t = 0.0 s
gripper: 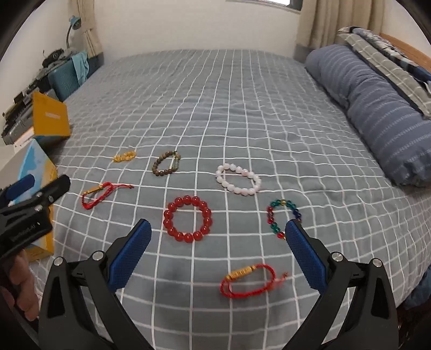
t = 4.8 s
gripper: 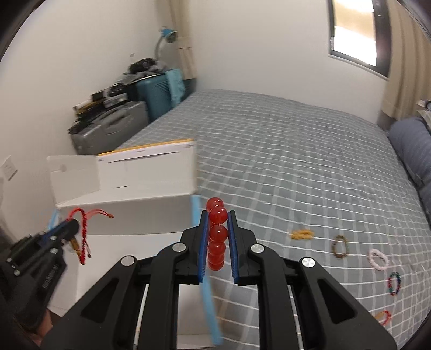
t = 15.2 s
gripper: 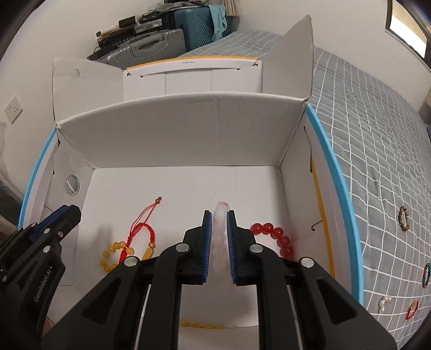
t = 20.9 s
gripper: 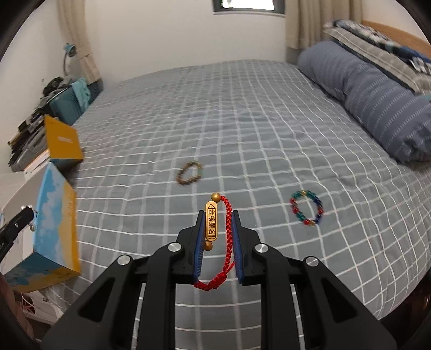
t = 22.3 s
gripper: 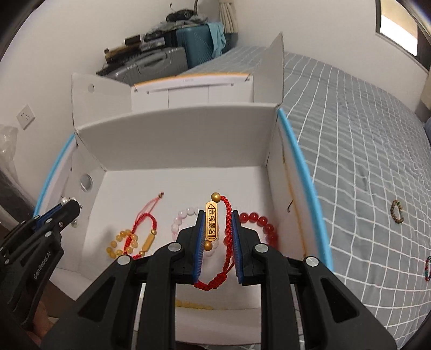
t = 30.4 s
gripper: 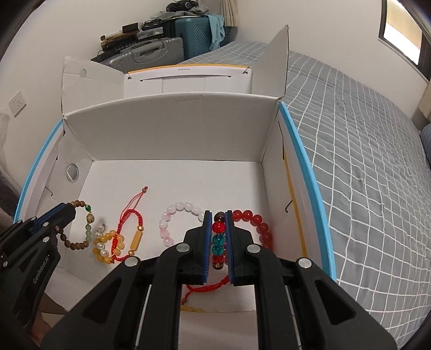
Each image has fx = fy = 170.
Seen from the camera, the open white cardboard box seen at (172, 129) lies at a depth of 21cm.
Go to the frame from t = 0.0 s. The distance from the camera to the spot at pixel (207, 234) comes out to 23cm.
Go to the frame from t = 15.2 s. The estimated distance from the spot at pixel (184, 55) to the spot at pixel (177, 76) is 42cm.
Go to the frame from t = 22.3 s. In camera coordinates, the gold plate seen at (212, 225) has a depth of 12cm.
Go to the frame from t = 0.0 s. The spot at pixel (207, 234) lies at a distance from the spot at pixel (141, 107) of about 45cm.
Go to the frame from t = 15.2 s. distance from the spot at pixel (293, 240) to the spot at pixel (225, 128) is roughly 16cm
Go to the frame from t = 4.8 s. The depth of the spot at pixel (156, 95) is 87cm.
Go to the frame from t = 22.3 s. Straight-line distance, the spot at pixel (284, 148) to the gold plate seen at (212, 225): 12cm.
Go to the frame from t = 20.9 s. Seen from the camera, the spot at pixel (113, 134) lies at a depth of 52cm.
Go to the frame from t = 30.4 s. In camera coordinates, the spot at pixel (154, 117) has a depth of 19cm.
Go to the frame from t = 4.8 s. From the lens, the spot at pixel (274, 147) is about 63cm away.
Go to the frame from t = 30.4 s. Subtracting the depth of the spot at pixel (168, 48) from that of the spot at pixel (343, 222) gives -40cm.
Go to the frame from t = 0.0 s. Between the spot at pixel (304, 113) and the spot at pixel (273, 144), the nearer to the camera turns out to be the spot at pixel (273, 144).
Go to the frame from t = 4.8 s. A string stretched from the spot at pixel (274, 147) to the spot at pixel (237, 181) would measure 26cm.
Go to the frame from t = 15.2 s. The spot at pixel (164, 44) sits 55cm from the camera.
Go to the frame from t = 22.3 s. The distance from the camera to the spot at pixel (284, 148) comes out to 17cm.
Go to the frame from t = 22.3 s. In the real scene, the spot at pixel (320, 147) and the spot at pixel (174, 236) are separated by 33cm, point to point.
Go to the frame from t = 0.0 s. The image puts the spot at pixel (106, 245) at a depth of 20cm.
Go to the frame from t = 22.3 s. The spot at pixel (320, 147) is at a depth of 32cm.
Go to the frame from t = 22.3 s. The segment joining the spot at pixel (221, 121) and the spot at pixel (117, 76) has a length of 60cm.
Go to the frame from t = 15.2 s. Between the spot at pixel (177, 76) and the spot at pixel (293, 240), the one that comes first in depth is the spot at pixel (293, 240).
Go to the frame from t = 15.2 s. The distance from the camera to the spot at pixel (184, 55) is 60cm.
